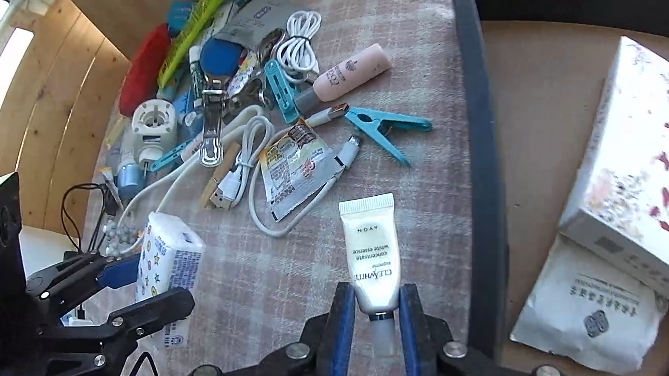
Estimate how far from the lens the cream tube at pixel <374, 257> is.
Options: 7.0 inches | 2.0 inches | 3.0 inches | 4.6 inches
4.6 inches
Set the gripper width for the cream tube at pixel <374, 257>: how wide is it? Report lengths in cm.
1.9 centimetres.
